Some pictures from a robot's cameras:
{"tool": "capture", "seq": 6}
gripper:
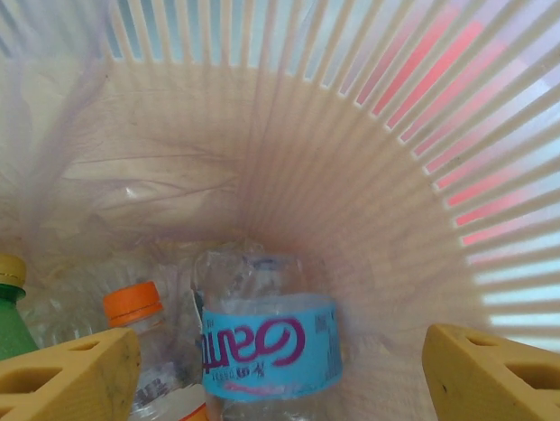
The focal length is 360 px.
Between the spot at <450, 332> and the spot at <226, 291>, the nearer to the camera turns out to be the spot at <450, 332>.
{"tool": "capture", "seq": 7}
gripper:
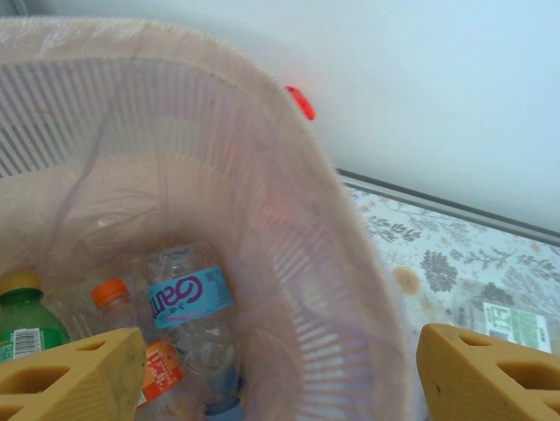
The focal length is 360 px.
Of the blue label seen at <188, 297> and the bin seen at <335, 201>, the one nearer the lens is the bin.
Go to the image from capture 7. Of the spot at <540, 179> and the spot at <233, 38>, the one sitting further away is the spot at <540, 179>.
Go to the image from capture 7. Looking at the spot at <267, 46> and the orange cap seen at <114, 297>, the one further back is the spot at <267, 46>.
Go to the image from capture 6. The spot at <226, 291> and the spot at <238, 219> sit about 1.6in from each other.
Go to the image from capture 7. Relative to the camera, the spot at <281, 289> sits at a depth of 8.9in.
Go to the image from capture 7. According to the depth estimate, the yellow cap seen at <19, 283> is 11.7in from the camera.
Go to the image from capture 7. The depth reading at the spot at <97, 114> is 7.8in.
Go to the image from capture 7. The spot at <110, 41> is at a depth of 6.8in.
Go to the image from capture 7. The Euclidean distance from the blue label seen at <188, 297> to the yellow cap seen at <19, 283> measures 5.7in.
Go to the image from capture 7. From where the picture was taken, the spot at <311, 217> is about 7.1in away.
